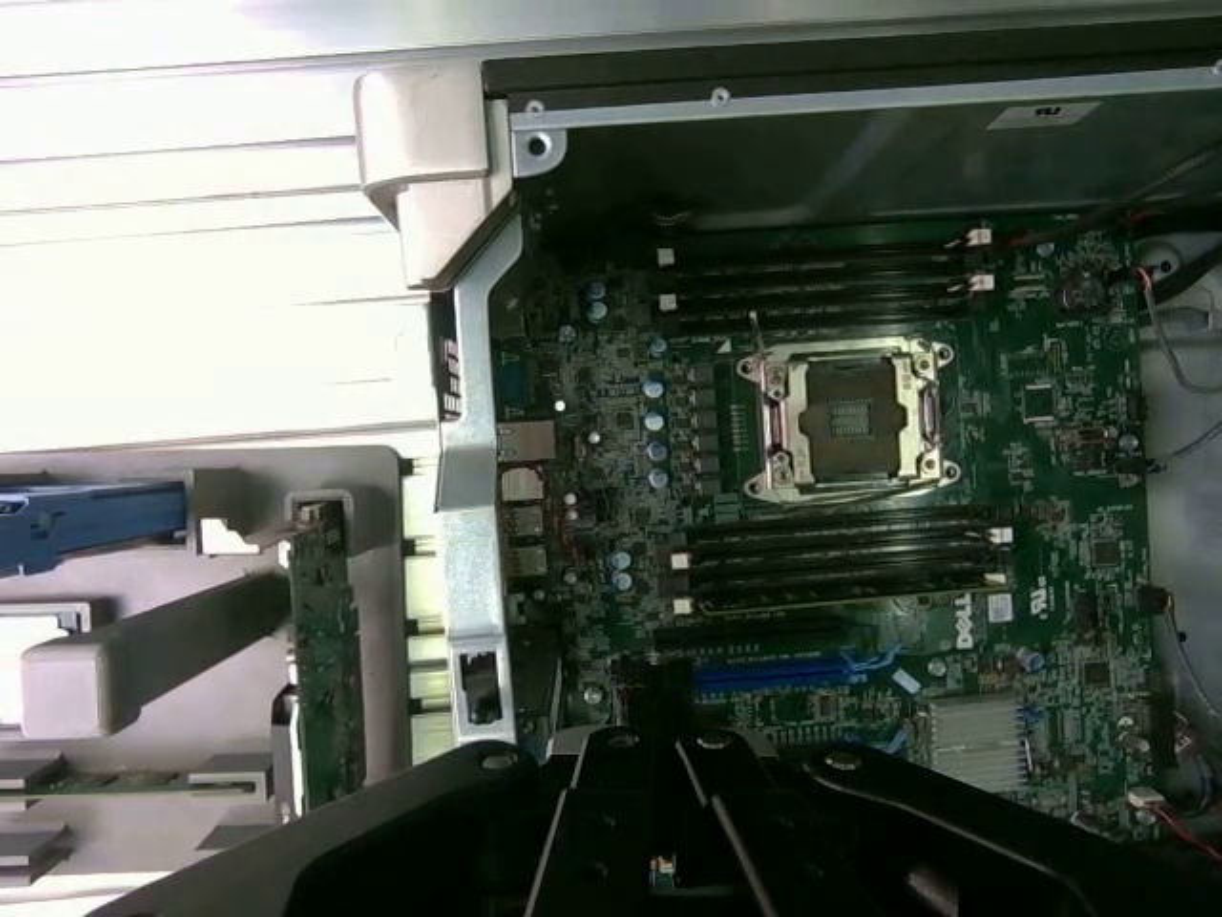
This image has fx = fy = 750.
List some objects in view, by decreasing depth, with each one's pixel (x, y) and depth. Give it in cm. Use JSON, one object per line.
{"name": "silver heatsink", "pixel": [978, 742], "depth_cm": 35.2}
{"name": "black RAM slot", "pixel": [844, 562], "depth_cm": 35.2}
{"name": "black RAM slot", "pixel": [967, 516], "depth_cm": 35.0}
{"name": "blue plastic part", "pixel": [842, 669], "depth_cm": 35.0}
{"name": "green circuit board", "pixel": [623, 436], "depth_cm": 35.0}
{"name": "silver CPU socket", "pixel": [854, 419], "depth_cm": 34.9}
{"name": "black RAM slot", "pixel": [797, 318], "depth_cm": 34.8}
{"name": "black RAM slot", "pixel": [873, 297], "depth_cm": 34.8}
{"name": "black RAM slot", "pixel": [755, 600], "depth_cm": 34.8}
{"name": "black RAM slot", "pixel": [808, 264], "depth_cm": 34.7}
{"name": "black RAM slot", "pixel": [808, 274], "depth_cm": 34.7}
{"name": "black RAM slot", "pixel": [778, 285], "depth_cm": 34.6}
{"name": "black RAM slot", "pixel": [699, 554], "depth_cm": 34.4}
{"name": "black RAM slot", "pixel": [701, 587], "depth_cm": 34.4}
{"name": "black RAM slot", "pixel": [692, 255], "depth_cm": 34.0}
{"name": "green circuit board", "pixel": [323, 616], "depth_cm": 31.0}
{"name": "blue plastic part", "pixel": [41, 528], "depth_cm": 24.0}

